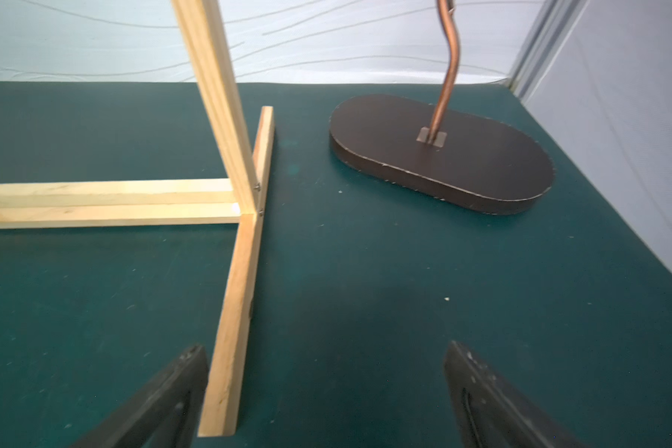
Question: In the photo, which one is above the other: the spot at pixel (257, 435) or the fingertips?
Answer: The fingertips.

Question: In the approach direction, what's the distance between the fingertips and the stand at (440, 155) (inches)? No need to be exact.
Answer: 8 inches.

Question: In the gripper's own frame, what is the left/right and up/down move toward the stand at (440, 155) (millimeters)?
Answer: 119 millimeters to the right / 28 millimeters up.

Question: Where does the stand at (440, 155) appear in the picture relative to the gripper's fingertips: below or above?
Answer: Above.

